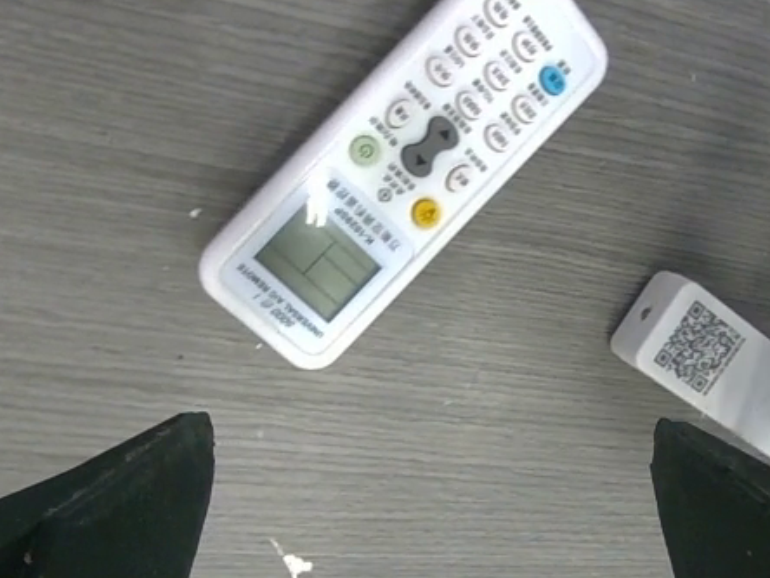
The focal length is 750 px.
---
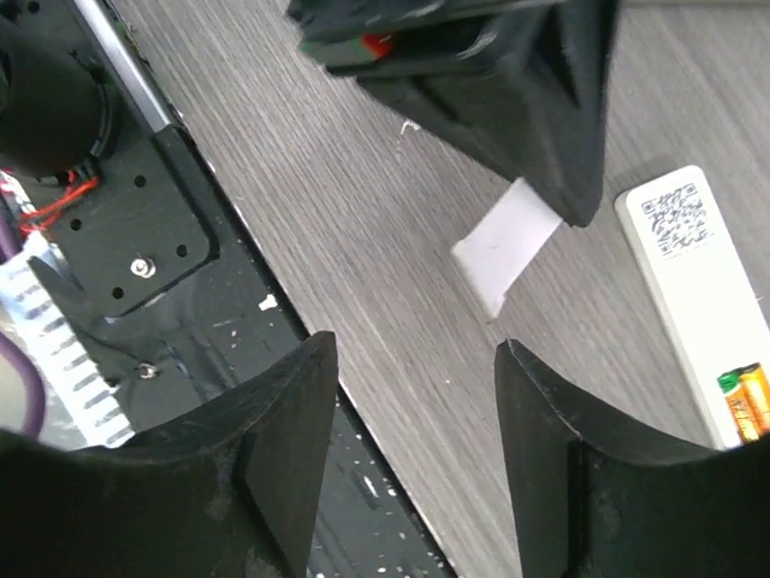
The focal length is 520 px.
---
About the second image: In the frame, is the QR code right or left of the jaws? right
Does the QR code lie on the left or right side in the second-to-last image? right
